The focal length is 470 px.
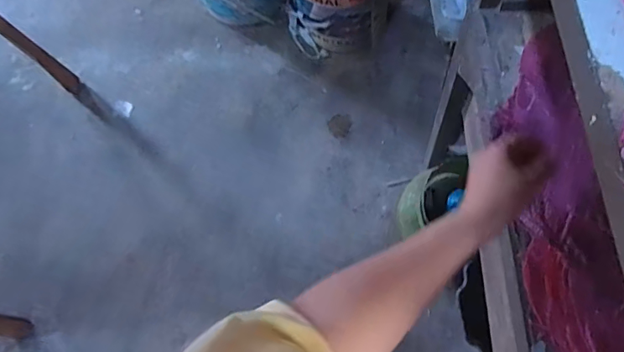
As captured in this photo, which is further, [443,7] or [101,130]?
[101,130]

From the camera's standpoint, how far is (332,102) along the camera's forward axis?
1.44m

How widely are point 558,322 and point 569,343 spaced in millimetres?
22

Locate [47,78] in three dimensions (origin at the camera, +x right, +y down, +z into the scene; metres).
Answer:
(-0.775, -0.305, 1.582)

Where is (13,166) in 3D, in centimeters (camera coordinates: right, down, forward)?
(-75.6, -3.6, 141.0)

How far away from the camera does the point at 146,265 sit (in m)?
1.34

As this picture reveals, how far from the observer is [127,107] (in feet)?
4.97

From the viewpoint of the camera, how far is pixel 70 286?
1.41 meters

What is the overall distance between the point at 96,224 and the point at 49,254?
0.438ft

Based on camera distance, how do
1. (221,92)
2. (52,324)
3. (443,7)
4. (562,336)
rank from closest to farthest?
(562,336) → (443,7) → (52,324) → (221,92)

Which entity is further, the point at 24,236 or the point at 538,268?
the point at 24,236

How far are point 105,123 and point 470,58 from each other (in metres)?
1.17

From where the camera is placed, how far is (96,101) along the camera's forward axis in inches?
59.62

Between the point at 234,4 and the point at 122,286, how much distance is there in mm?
806

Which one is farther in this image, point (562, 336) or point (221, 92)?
point (221, 92)

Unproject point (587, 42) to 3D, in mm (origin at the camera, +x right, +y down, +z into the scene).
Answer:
(213, -103, 323)

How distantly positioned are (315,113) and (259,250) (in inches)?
16.86

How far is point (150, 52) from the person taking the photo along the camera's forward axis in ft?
5.15

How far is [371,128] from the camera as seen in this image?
1385 millimetres

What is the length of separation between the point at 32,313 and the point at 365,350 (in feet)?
4.04

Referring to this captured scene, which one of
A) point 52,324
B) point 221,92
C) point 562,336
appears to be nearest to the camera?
point 562,336

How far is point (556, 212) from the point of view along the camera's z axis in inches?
19.92

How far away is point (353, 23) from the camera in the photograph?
1.29 meters
